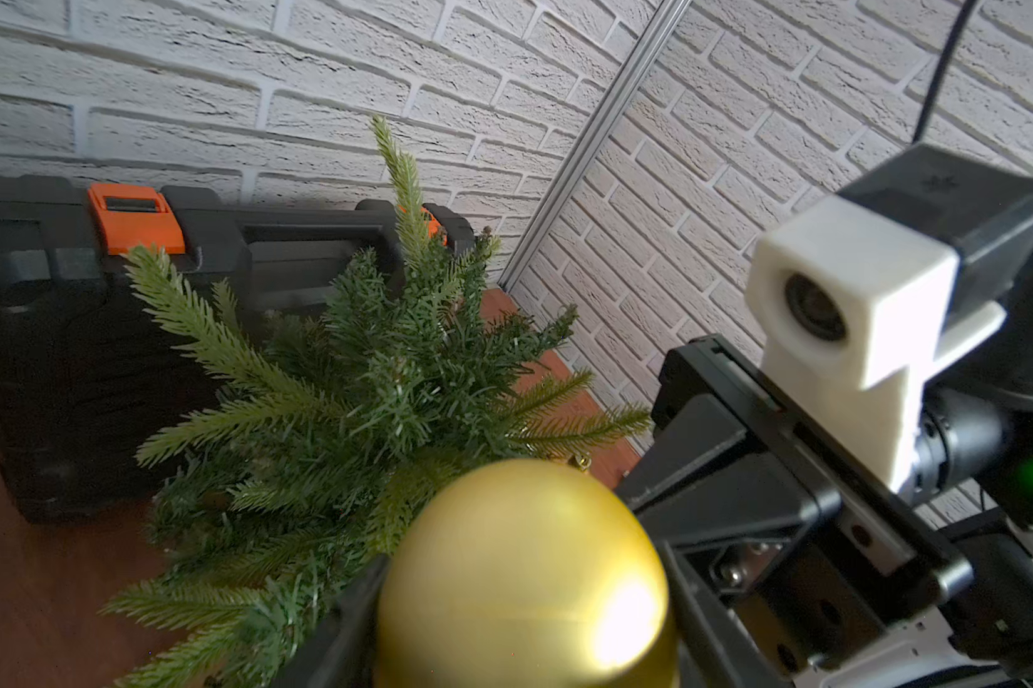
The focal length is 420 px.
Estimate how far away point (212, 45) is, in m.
0.361
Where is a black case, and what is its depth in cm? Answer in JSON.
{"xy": [83, 381], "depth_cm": 26.3}
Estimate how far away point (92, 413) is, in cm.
28.1
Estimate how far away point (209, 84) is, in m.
0.379
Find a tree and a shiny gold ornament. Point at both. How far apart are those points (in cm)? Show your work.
Tree: pixel (275, 551), depth ≈ 26.2 cm
Shiny gold ornament: pixel (526, 595), depth ≈ 7.0 cm
Offset across the image ≈ 18.0 cm
Depth offset = 26.2 - 7.0 = 19.2 cm
Distance = sqrt(offset across the image^2 + depth offset^2) = sqrt(18.0^2 + 19.2^2) = 26.3 cm
